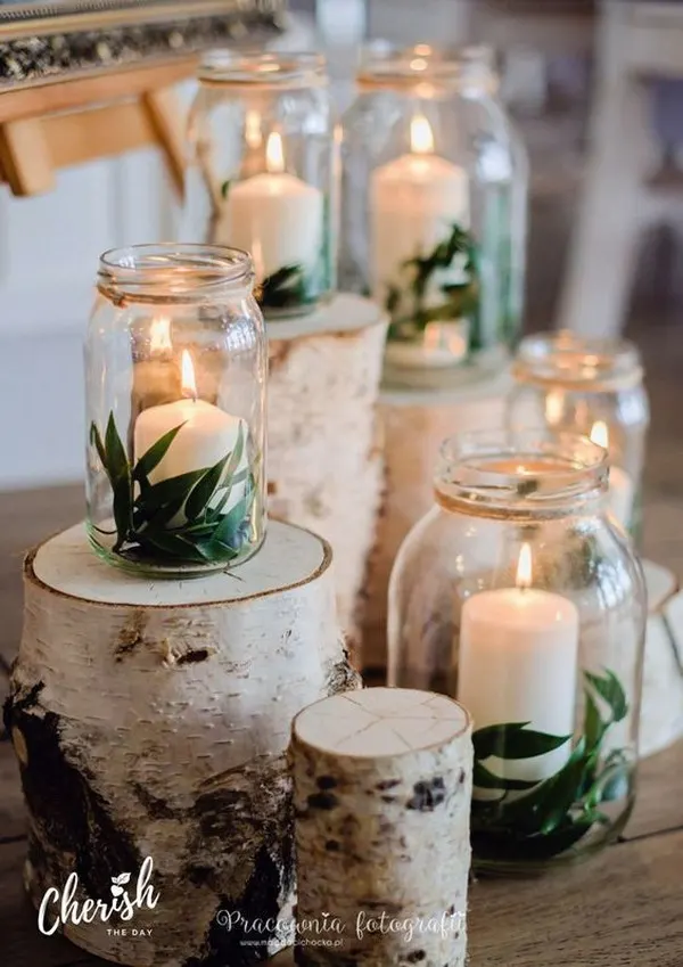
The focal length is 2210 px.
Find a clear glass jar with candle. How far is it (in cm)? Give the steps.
Pixel: (528, 639)
Edges: (501, 431), (559, 861)
Apparent size = √((559 - 501)² + (861 - 431)²) = 434 px
True size ≈ 25.2 cm
Depth = focal length × true size / apparent size = 2210 × 25.2 / 434 = 128.3 cm
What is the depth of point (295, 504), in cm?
144.9
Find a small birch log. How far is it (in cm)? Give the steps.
Pixel: (329, 435)
Edges: (322, 309), (350, 640)
Apparent size = √((350 - 322)² + (640 - 309)²) = 332 px
True size ≈ 21.7 cm
Depth = focal length × true size / apparent size = 2210 × 21.7 / 332 = 144.4 cm
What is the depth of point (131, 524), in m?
1.20
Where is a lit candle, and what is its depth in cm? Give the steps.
Pixel: (519, 665)
Edges: (521, 547), (531, 779)
Apparent size = √((531 - 521)² + (779 - 547)²) = 232 px
True size ≈ 13.2 cm
Depth = focal length × true size / apparent size = 2210 × 13.2 / 232 = 125.7 cm
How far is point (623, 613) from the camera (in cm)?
130.4
